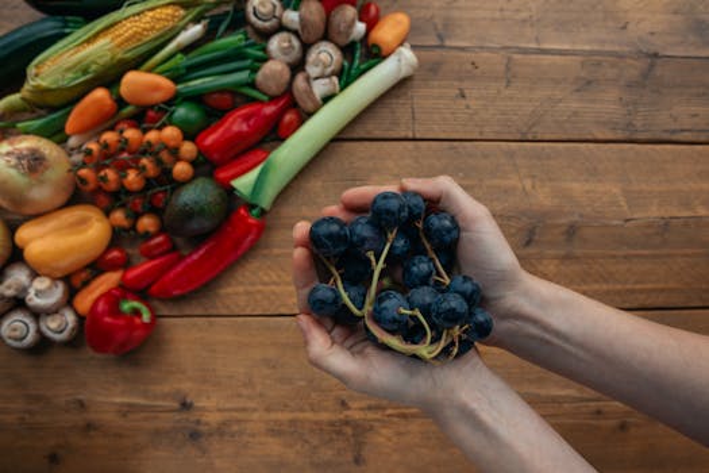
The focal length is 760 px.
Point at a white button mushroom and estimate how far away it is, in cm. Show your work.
Pixel: (313, 91)
Opposite edges: (293, 96), (338, 84)
Apparent size = sqrt((338 - 293)^2 + (96 - 84)^2) = 47 px
Physical size: about 5.4 cm
Distance from the camera = focal length * physical size / apparent size = 760 * 5.4 / 47 = 87.3 cm
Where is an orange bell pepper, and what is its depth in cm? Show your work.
Pixel: (64, 239)
Opposite edges: (24, 252), (110, 225)
Apparent size = sqrt((110 - 24)^2 + (252 - 225)^2) = 90 px
Physical size: about 10.1 cm
Distance from the camera = focal length * physical size / apparent size = 760 * 10.1 / 90 = 85.3 cm
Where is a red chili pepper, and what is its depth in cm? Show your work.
Pixel: (211, 254)
Opposite edges: (153, 296), (261, 218)
Apparent size = sqrt((261 - 153)^2 + (296 - 218)^2) = 133 px
Physical size: about 15.4 cm
Distance from the camera = focal length * physical size / apparent size = 760 * 15.4 / 133 = 88.0 cm
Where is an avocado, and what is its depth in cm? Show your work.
Pixel: (196, 208)
Opposite edges: (165, 229), (223, 189)
Apparent size = sqrt((223 - 165)^2 + (229 - 189)^2) = 70 px
Physical size: about 7.9 cm
Distance from the camera = focal length * physical size / apparent size = 760 * 7.9 / 70 = 85.8 cm
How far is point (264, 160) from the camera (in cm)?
90.1
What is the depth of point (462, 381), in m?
0.724
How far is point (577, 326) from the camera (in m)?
0.752
